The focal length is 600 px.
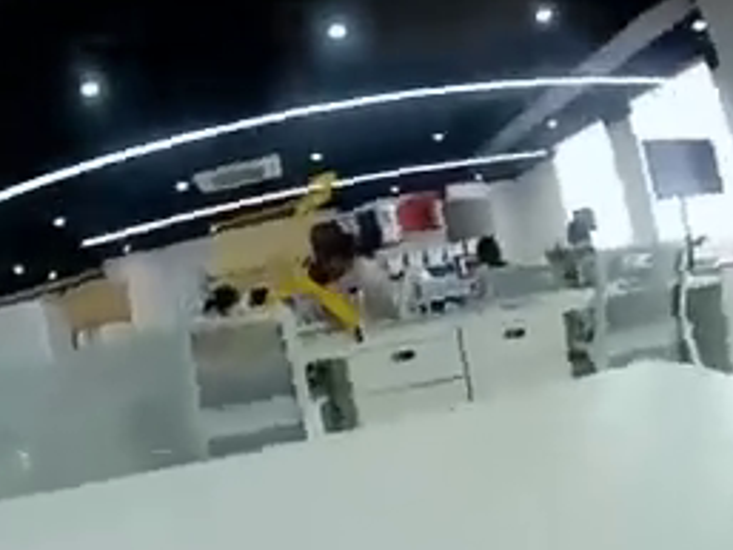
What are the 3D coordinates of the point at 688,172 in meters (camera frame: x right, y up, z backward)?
(2.035, 0.727, -3.376)

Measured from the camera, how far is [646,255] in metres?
2.202

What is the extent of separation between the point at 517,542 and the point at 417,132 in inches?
235.78

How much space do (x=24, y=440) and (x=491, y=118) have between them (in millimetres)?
5974

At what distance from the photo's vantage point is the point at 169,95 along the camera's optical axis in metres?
4.442

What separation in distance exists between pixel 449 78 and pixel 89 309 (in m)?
4.002

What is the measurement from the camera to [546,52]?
16.641 feet

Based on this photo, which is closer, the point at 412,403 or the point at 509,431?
the point at 509,431

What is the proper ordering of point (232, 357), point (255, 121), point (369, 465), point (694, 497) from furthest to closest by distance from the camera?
1. point (255, 121)
2. point (232, 357)
3. point (369, 465)
4. point (694, 497)

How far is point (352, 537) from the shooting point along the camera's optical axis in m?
0.366

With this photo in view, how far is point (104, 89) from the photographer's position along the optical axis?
4007 mm

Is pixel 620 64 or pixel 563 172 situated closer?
pixel 620 64

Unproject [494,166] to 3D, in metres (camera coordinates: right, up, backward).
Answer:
(1.397, 1.184, -6.338)

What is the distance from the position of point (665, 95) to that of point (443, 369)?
5.300 meters

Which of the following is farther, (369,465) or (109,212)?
(109,212)

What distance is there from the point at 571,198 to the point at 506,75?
151.4 cm

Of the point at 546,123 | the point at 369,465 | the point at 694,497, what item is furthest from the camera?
the point at 546,123

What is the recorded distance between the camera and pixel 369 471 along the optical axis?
0.512 metres

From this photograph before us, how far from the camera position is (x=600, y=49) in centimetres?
509.4

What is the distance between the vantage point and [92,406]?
73.0 centimetres

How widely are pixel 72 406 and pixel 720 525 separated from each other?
29.60 inches

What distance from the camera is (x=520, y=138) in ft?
20.429

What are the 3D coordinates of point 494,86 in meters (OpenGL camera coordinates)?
(1.259, 1.792, -5.448)
